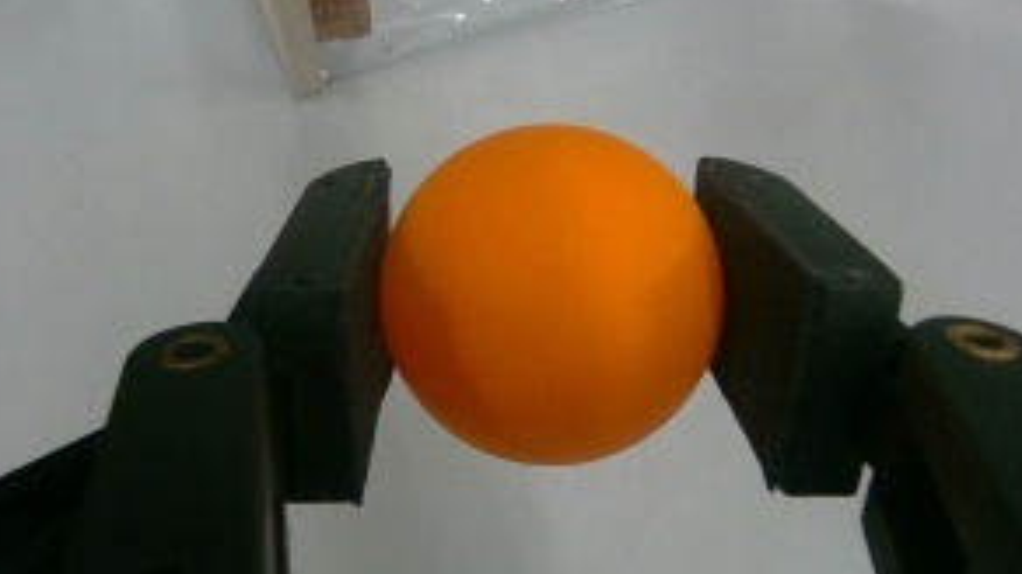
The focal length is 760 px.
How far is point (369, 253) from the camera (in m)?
0.091
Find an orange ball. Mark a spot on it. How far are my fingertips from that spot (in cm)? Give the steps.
Where the fingertips would meet: pixel (548, 281), depth: about 11.2 cm
Orange ball: pixel (551, 292), depth: about 8.5 cm
Forward = object depth - fingertip depth = 8.5 - 11.2 = -2.7 cm
Right of the fingertips: about -0.2 cm
Down from the fingertips: about 0.0 cm
Total distance = sqrt(forward^2 + right^2 + down^2) = sqrt((-2.7)^2 + (-0.2)^2 + 0.0^2) = 2.7 cm
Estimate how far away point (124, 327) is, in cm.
25.2
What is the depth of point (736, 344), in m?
0.092
